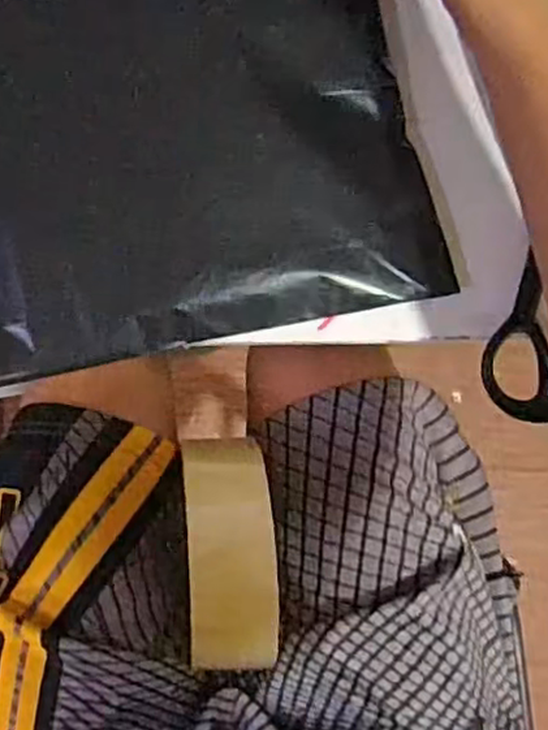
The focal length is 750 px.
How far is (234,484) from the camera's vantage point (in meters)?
0.445

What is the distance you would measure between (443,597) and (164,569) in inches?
6.33

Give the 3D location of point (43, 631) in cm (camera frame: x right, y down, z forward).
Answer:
(-13.3, 15.0, 42.9)

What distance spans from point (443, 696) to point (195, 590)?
0.490 feet

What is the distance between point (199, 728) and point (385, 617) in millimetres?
123

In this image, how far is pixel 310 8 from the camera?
1.295ft

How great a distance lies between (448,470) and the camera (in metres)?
0.548

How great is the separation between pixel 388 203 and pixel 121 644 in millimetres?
289

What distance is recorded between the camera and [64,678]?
42.8cm

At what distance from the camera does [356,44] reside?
15.80 inches

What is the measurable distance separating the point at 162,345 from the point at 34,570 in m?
0.168

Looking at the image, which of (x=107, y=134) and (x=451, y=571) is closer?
(x=107, y=134)

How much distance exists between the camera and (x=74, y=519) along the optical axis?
1.480 ft

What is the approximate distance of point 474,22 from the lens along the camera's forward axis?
329mm

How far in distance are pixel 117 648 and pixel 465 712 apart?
19.7 centimetres

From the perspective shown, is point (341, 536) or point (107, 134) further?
point (341, 536)

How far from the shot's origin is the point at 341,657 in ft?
1.497

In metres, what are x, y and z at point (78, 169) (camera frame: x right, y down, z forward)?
(-0.100, -0.100, 0.364)

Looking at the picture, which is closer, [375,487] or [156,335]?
[156,335]

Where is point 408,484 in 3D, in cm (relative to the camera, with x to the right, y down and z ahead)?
(7.6, 6.9, 48.7)

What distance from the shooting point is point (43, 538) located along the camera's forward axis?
0.451 meters
